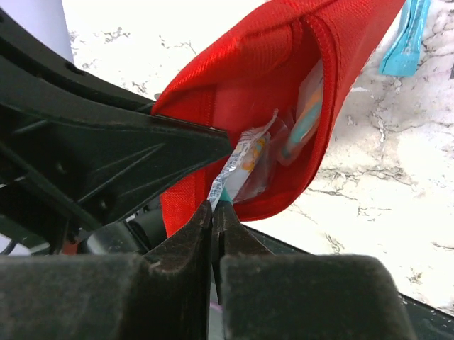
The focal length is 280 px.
**The distance from the gripper fingertips to the red fabric near (347, 30) is what? I need it in millimetres.**
99

